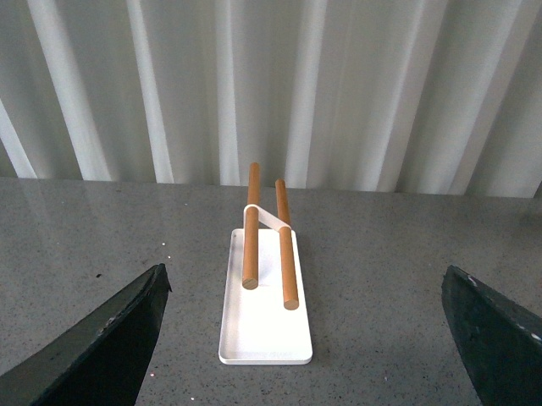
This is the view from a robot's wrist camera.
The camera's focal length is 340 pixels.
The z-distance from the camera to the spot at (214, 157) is 73.4 cm.
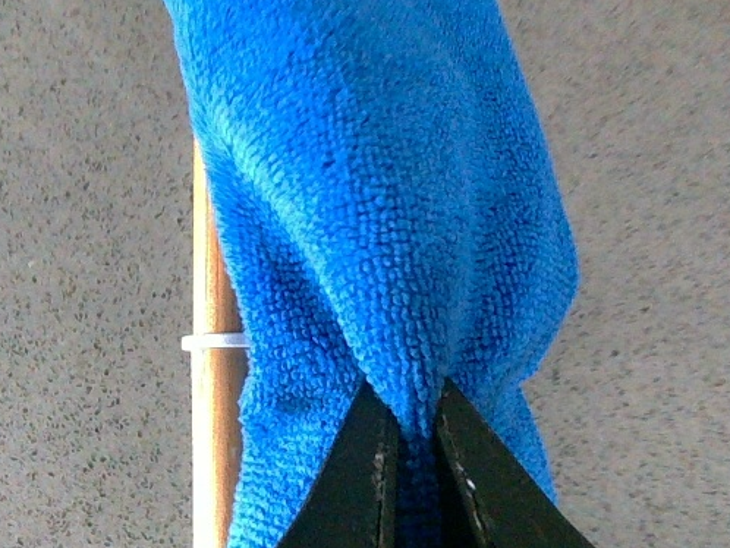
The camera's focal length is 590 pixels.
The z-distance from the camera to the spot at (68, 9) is 30.8 cm.
